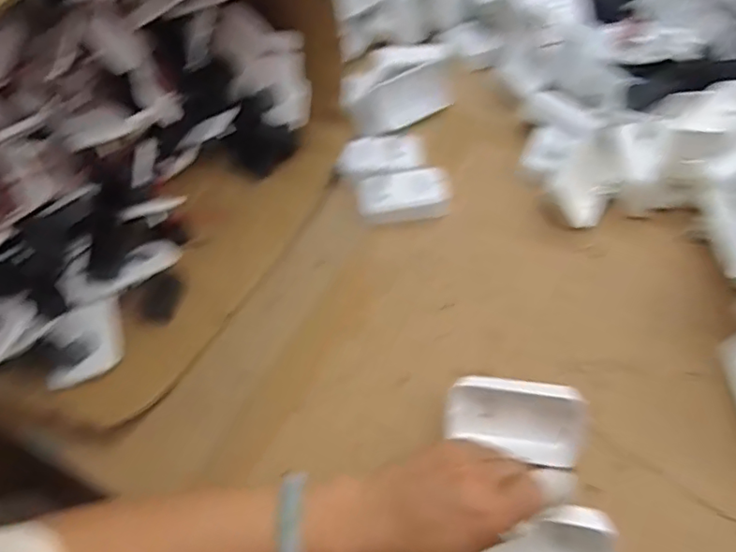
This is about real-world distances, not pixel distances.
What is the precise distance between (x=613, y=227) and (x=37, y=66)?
22.29 inches

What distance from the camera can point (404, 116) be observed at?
26.83 inches

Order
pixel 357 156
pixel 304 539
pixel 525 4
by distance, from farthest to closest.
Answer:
1. pixel 525 4
2. pixel 357 156
3. pixel 304 539

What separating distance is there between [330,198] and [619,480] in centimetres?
38.8

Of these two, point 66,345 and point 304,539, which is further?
point 66,345

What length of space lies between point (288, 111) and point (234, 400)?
341 millimetres

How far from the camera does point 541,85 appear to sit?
697 millimetres

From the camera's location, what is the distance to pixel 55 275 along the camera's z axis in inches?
20.37

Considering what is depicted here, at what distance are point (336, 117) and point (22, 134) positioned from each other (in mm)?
319

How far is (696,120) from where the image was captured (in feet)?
1.902

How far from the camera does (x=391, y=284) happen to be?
0.541m

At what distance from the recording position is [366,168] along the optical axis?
619 millimetres

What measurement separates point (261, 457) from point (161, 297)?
0.197 meters

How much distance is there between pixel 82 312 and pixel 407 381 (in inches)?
12.01

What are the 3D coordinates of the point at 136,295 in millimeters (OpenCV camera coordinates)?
(-226, 19, 539)

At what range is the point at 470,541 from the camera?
1.058ft

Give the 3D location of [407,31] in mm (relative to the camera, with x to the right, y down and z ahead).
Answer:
(57, -353, 798)

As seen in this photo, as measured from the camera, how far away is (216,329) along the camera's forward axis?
1.728 feet

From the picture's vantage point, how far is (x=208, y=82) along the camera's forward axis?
62.3 centimetres

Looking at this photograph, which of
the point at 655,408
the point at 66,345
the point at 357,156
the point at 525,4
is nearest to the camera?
the point at 655,408

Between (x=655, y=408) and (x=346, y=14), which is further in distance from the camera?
(x=346, y=14)

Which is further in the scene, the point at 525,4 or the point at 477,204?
the point at 525,4

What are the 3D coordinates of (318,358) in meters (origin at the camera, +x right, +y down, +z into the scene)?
(-0.044, 0.075, 0.499)
